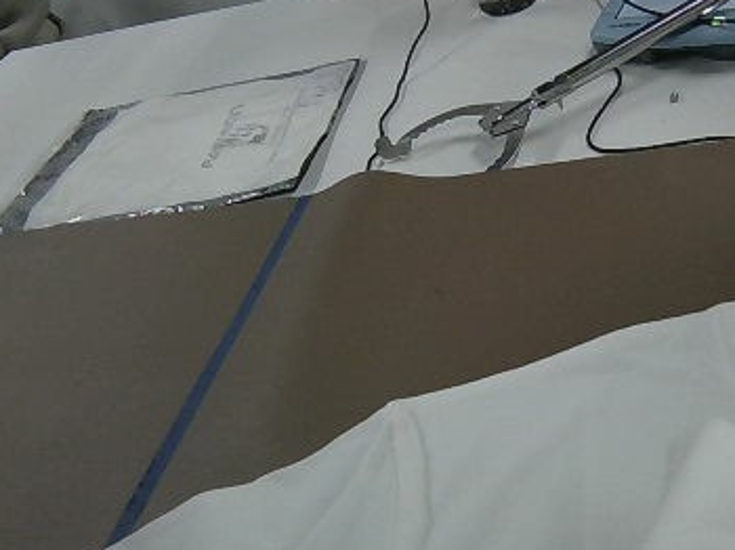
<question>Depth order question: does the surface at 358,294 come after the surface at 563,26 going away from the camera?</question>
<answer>no</answer>
